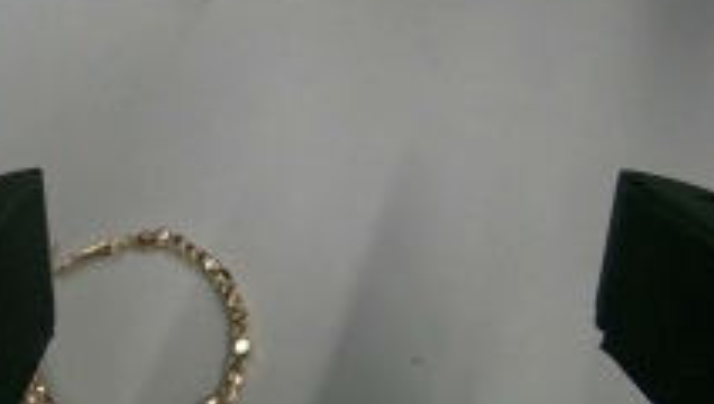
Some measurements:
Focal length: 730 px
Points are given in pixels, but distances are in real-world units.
Query: Work out how far pixel column 170, row 52 is from pixel column 149, row 284. Round it.
Result: 6 cm
Query: Work out how far pixel column 651, row 72 is from pixel column 166, row 132. Round it.
Result: 12 cm
Query: Work out how far pixel column 261, row 82 is from pixel column 18, row 250. Round it.
Result: 9 cm
Query: How far from the camera would you say pixel column 166, row 132 is? Round it.
Result: 16 cm
Query: Is it pixel column 651, row 72 or pixel column 18, row 250 that's closer to the camera?
Result: pixel column 18, row 250
Query: Pixel column 170, row 52 — depth? Round it.
Result: 16 cm
Query: Distance of pixel column 261, row 82 from the lens? Round it.
Result: 17 cm
